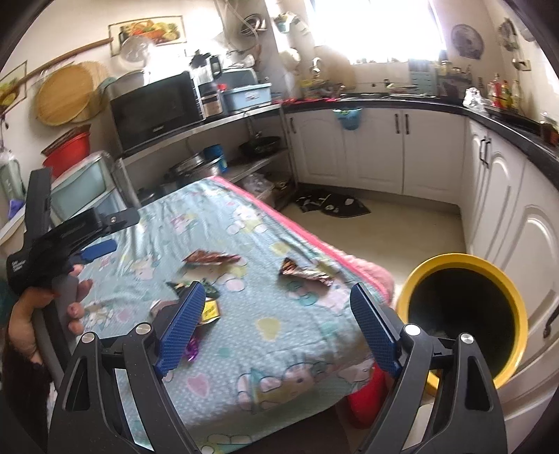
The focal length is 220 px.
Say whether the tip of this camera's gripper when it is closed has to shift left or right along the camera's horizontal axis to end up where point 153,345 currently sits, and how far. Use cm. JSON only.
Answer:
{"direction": "left", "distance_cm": 4.9}

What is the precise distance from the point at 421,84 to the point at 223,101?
1.47m

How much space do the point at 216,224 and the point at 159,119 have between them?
0.66 meters

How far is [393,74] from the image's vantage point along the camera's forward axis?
1204 millimetres

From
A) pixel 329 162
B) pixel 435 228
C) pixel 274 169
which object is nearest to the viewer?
pixel 435 228

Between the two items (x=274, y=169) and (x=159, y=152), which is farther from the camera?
(x=274, y=169)

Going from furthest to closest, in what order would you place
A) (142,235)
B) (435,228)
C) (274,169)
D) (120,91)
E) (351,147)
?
1. (274,169)
2. (351,147)
3. (435,228)
4. (120,91)
5. (142,235)

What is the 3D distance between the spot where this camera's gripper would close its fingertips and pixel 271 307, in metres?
0.16

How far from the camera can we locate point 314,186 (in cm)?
171.5

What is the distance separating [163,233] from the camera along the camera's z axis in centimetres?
50.4

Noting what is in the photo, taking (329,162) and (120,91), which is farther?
(329,162)

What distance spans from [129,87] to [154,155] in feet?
1.84

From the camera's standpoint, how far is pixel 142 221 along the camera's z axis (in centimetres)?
60.9

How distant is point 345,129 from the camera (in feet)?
4.15

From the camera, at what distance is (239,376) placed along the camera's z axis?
19.4cm

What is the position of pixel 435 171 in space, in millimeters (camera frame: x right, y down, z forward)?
(985, -362, 1042)

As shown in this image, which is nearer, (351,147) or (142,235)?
(142,235)

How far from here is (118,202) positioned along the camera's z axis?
790mm

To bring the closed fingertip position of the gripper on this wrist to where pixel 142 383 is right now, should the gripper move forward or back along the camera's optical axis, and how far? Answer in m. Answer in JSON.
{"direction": "back", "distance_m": 0.087}

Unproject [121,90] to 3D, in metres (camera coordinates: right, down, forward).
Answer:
(-0.688, -0.612, 0.598)

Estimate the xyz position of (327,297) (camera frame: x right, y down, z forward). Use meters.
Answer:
(0.064, 0.088, 0.264)

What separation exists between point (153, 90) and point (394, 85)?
5.258 ft

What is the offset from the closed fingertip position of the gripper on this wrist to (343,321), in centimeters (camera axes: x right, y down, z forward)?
(7.6, 7.2, 9.8)

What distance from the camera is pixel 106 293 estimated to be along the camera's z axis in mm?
345

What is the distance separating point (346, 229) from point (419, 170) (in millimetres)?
631

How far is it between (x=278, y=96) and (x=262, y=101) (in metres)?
0.24

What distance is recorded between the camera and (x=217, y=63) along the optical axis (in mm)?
936
